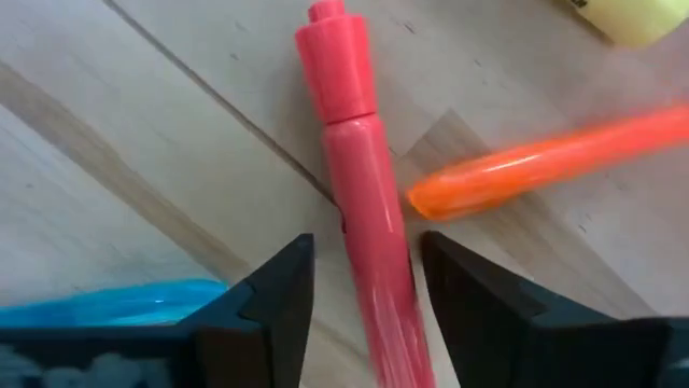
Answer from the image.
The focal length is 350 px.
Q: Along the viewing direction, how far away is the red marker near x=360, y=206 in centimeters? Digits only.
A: 9.1
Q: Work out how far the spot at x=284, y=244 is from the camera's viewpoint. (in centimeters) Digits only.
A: 10.8
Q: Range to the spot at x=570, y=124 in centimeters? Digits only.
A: 9.7
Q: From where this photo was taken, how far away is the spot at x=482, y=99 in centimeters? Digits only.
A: 9.6
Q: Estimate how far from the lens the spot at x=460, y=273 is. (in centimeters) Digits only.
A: 8.3
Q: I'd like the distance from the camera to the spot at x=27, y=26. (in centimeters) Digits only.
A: 9.5
